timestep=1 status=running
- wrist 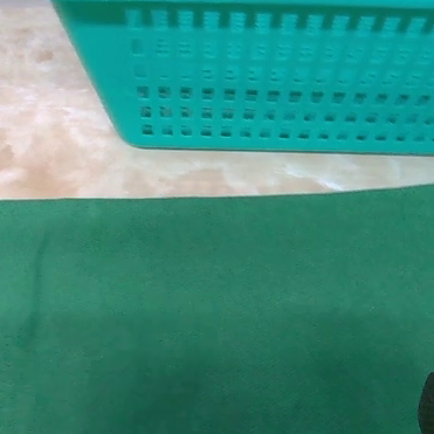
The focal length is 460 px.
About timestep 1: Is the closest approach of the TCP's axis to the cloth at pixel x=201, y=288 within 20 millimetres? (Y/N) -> N.
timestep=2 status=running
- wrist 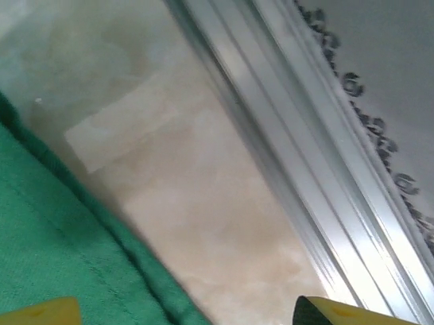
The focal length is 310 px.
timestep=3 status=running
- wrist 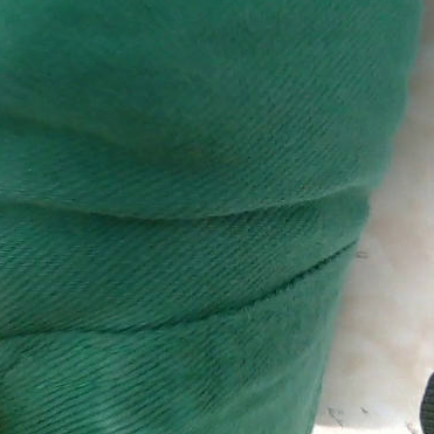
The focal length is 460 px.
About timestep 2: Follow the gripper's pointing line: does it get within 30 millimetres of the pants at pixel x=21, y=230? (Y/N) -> N.
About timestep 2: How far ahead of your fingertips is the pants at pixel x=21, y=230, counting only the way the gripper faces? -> About 31 millimetres.
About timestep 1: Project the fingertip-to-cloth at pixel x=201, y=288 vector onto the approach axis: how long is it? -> About 100 millimetres.
